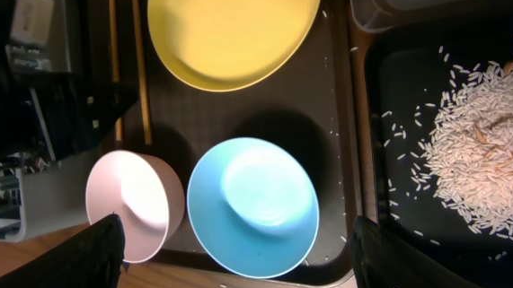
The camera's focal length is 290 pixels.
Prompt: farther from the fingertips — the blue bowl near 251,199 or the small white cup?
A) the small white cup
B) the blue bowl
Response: A) the small white cup

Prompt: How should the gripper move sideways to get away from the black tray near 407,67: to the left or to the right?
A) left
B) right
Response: A) left

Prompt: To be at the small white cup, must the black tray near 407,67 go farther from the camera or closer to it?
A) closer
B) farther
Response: B) farther

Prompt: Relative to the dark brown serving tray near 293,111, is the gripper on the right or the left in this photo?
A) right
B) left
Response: B) left

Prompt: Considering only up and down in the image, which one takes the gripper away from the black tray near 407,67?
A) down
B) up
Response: A) down

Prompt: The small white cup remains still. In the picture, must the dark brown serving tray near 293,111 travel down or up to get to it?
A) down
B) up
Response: A) down

